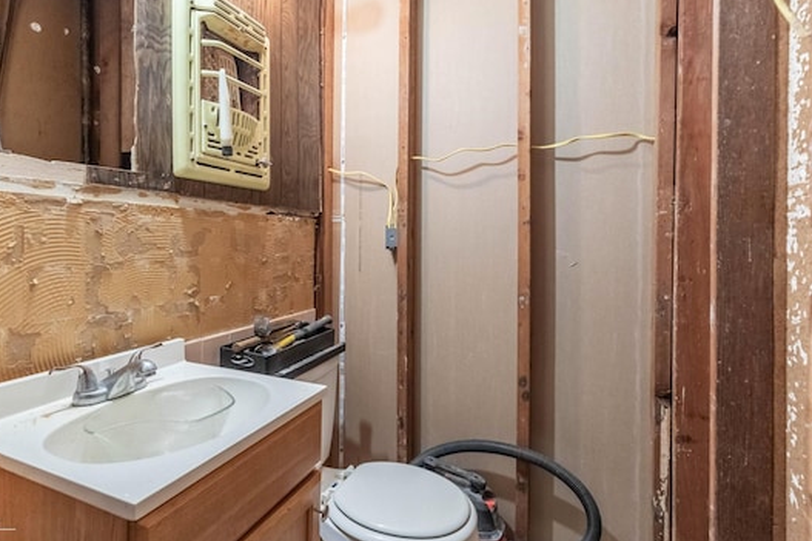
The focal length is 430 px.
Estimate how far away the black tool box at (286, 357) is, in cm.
124.4
